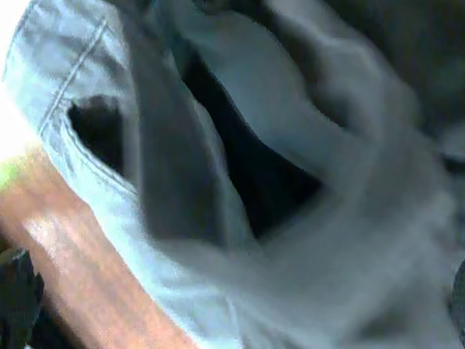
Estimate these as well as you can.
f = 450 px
Relative to the end effector, the grey garment located at (363,20) falls on the right.
Depth-wise, along the approach, the grey garment located at (363,20) lies in front of the fingers by 123 mm.
In the gripper's frame, the grey garment located at (363,20) sits relative to its pointing line, up or down, at 25 mm up.
